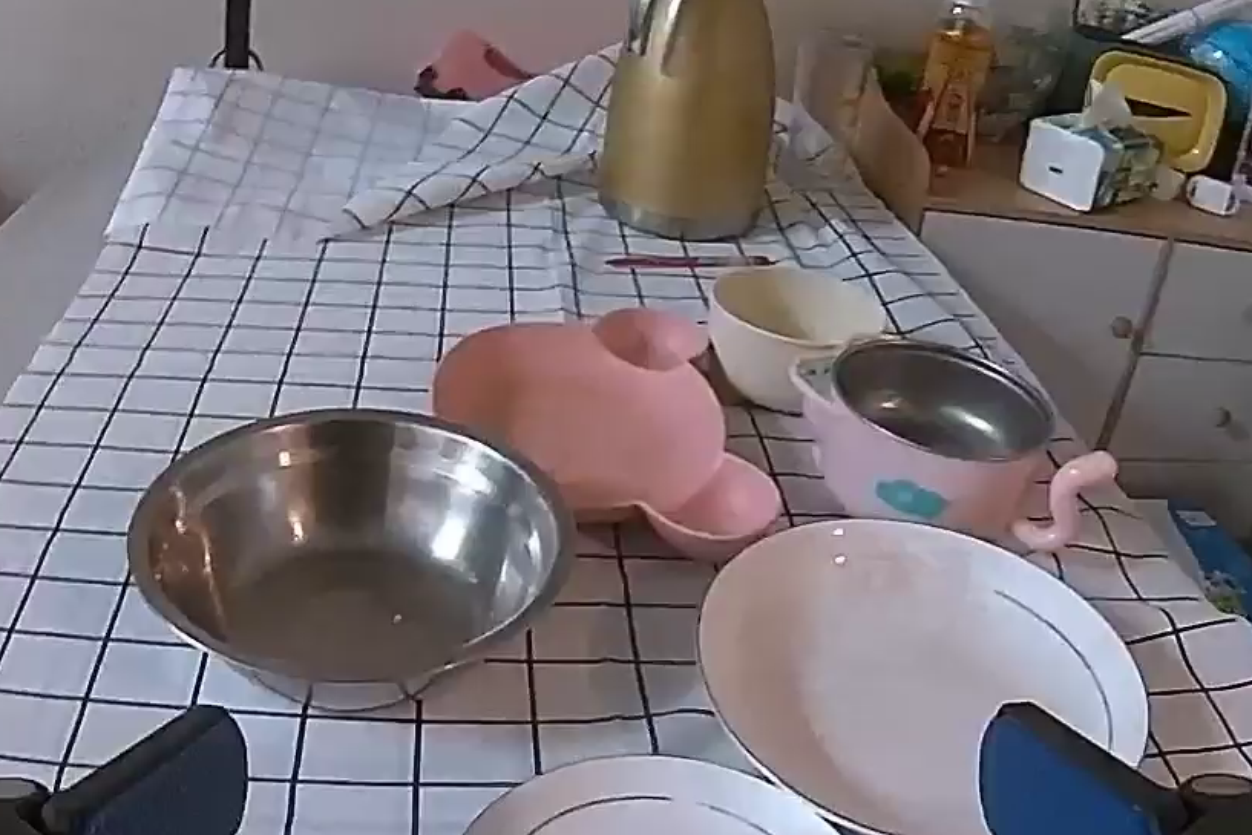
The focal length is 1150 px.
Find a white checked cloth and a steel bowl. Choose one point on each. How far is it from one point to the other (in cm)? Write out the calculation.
White checked cloth: at (232, 301), depth ~ 76.7 cm
Steel bowl: at (938, 397), depth ~ 64.9 cm
Gap across the image ~ 46.1 cm
Depth gap = 76.7 - 64.9 = 11.8 cm
Total distance = sqrt(gap across the image**2 + depth gap**2) = sqrt(46.1**2 + 11.8**2) = 47.6 cm
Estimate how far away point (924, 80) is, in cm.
111.3
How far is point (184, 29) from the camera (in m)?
1.196
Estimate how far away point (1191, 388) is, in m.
1.202
